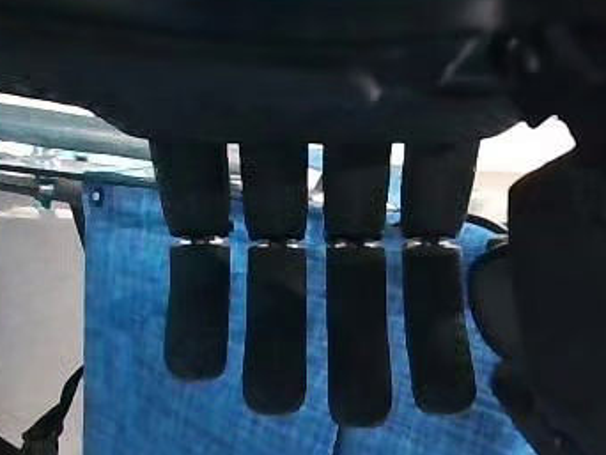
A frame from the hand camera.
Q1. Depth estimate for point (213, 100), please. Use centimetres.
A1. 7.1 cm

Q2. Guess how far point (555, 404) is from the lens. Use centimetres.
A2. 8.0 cm

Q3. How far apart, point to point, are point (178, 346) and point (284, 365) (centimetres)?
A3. 2.8 cm

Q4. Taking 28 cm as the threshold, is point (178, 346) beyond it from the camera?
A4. No

